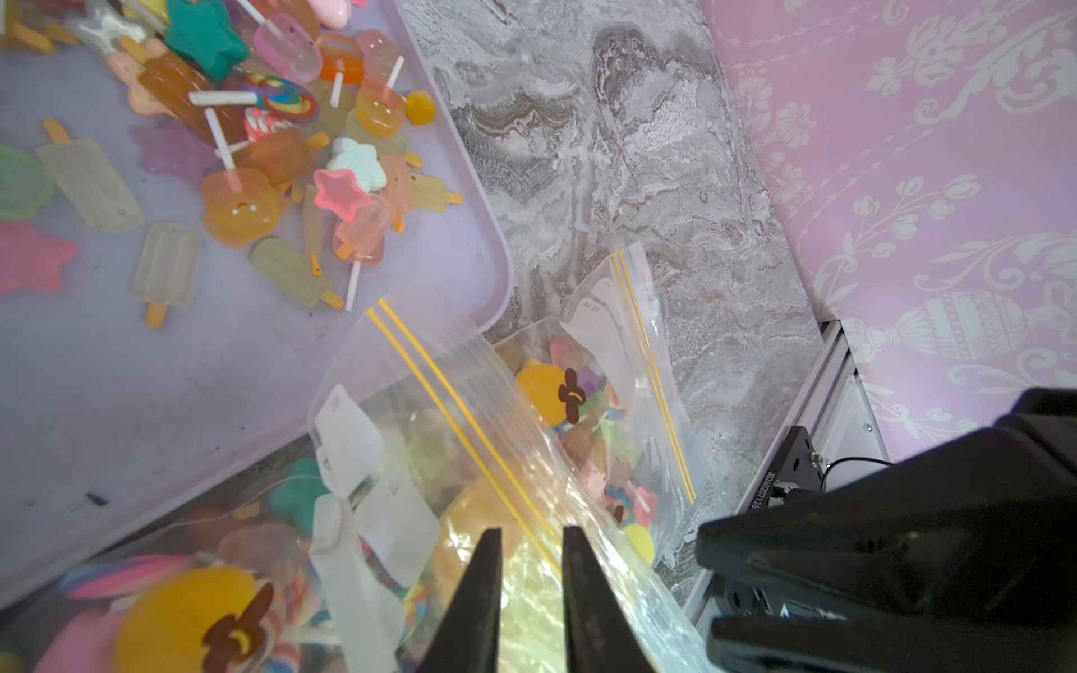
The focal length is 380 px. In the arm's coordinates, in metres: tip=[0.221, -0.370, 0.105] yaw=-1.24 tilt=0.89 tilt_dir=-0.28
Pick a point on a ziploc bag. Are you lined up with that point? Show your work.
Ziploc bag: at (589, 363)
Going straight down, the gripper lands at: (416, 492)
Gap right in the picture ≈ 0.074 m
Gap up in the picture ≈ 0.056 m
Picture right, in the arm's axes = (cos(yaw), sin(yaw)) = (cos(-1.24), sin(-1.24)) = (0.325, -0.946)
Picture up, in the arm's axes = (-sin(yaw), cos(yaw)) = (0.946, 0.325)
Move = gap right · picture right + gap up · picture up = 0.074 · (0.325, -0.946) + 0.056 · (0.946, 0.325) = (0.077, -0.052) m
Target = tip + move = (0.221, -0.370) + (0.077, -0.052) = (0.298, -0.422) m
Distance to move = √(0.077² + (-0.052)²) = 0.093 m
Lined up (within 0.02 m)? 0.093 ≥ 0.02, so no
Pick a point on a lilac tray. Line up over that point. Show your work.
Lilac tray: at (136, 412)
Going straight down, the gripper lands at: (416, 492)
Gap right in the picture ≈ -0.093 m
Gap up in the picture ≈ 0.032 m
Picture right, in the arm's axes = (cos(yaw), sin(yaw)) = (cos(-1.24), sin(-1.24)) = (0.325, -0.946)
Picture up, in the arm's axes = (-sin(yaw), cos(yaw)) = (0.946, 0.325)
Move = gap right · picture right + gap up · picture up = -0.093 · (0.325, -0.946) + 0.032 · (0.946, 0.325) = (0.000, 0.098) m
Target = tip + move = (0.221, -0.370) + (0.000, 0.098) = (0.221, -0.272) m
Distance to move = √(0.000² + 0.098²) = 0.098 m
Lined up to begin with (within 0.02 m)? 0.098 ≥ 0.02, so no
